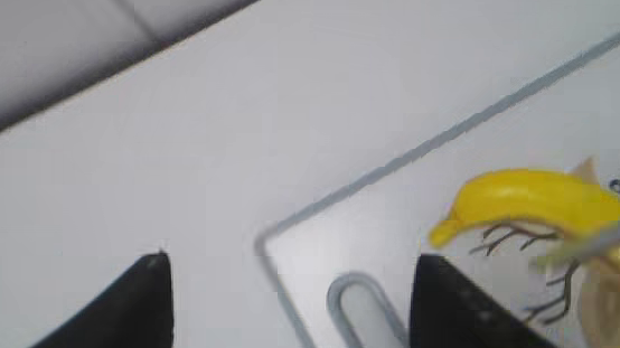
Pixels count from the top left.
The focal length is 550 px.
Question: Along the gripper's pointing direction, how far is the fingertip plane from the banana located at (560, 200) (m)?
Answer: 0.207 m

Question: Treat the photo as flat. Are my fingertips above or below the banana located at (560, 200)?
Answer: below

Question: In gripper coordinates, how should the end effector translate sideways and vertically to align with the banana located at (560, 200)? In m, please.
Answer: right 0.168 m, down 0.075 m

